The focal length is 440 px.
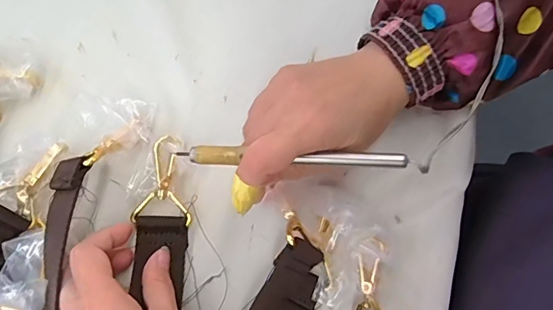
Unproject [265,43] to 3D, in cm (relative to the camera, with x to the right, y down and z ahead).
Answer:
(-0.9, -9.0, 35.3)

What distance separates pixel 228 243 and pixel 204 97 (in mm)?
114

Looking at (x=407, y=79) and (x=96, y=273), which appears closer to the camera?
(x=96, y=273)

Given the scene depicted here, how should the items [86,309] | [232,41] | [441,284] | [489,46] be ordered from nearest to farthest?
[86,309] → [489,46] → [441,284] → [232,41]

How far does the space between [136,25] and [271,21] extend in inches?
4.33

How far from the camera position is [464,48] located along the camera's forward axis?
0.877ft

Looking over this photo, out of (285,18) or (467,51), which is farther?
(285,18)

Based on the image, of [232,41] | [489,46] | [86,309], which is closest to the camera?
[86,309]

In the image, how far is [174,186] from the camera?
308mm

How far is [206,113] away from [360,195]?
0.131 metres

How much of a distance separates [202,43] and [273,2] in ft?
0.224

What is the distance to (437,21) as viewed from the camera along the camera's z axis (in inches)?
10.63

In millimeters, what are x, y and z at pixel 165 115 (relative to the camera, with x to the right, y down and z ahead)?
(-85, -30, 337)

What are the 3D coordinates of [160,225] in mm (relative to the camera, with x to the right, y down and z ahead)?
(-81, 50, 307)

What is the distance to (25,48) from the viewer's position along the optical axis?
36.1 cm

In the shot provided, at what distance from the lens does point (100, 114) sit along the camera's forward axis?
0.309m

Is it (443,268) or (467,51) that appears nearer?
(467,51)

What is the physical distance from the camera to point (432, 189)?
0.307m

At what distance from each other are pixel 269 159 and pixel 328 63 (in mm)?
82

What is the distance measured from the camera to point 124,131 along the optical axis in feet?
1.017

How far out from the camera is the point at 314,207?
0.995 feet

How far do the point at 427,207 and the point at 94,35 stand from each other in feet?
0.960

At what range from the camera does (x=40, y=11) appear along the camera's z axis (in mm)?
371
